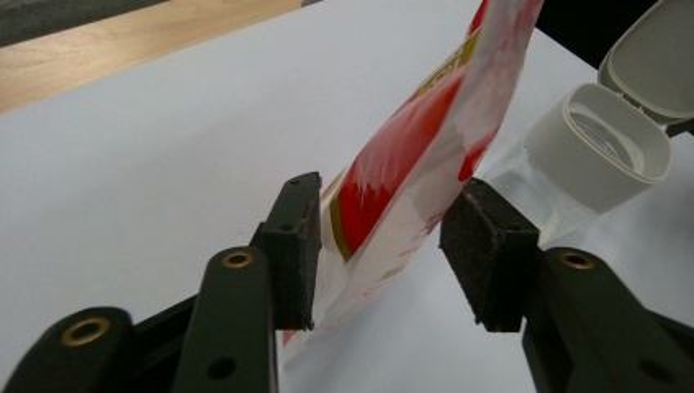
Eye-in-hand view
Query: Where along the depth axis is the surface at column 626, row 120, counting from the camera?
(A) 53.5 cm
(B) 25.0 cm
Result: (B) 25.0 cm
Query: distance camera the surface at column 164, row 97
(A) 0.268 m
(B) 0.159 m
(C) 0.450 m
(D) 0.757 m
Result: (A) 0.268 m
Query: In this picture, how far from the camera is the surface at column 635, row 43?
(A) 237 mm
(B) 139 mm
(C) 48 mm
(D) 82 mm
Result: (A) 237 mm
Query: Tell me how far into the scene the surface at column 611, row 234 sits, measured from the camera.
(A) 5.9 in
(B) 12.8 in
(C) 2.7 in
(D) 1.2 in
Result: (B) 12.8 in
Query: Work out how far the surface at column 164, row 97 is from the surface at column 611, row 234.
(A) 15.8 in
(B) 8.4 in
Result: (A) 15.8 in
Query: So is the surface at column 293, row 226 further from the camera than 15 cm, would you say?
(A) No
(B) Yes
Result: (A) No
